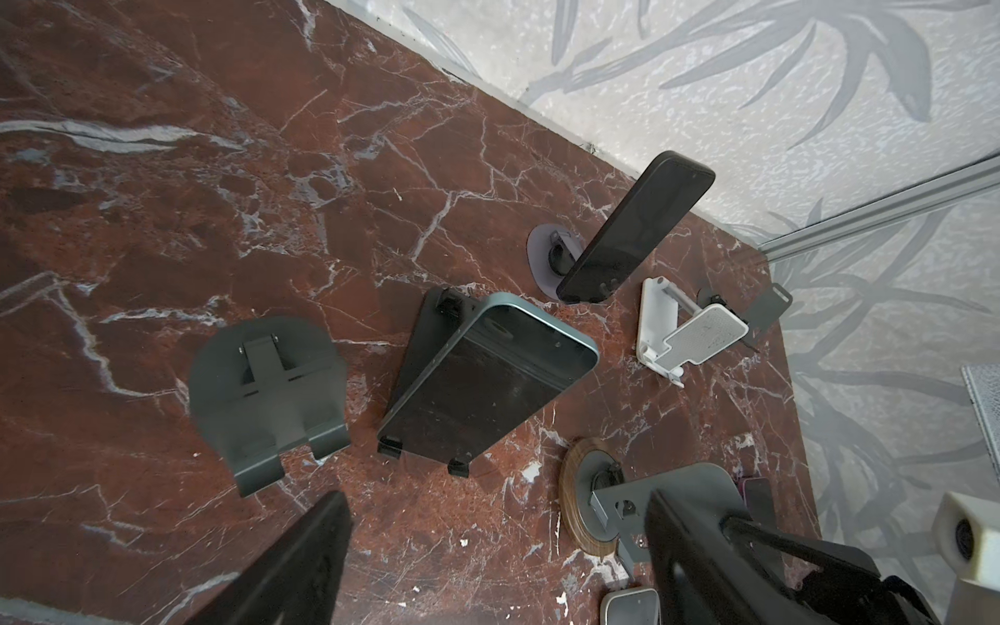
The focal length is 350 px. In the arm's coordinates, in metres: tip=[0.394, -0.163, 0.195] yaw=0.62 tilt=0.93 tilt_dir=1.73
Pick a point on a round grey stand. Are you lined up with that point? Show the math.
Round grey stand: pixel (540, 249)
Going straight down, the gripper lands at: (358, 470)
Offset right in the image ≈ 0.162 m
Offset up in the image ≈ 0.200 m
Image right, in the arm's axes = (cos(yaw), sin(yaw)) = (cos(0.62), sin(0.62)) = (0.814, 0.581)
Image up, in the arm's axes = (-sin(yaw), cos(yaw)) = (-0.581, 0.814)
Move = offset right × image right + offset up × image up = 0.162 × (0.814, 0.581) + 0.200 × (-0.581, 0.814) = (0.016, 0.257) m
Goal = tip + move = (0.394, -0.163) + (0.016, 0.257) = (0.410, 0.094) m
Distance to move = √(0.016² + 0.257²) = 0.257 m
Lined up (within 0.02 m)? 0.257 ≥ 0.02, so no
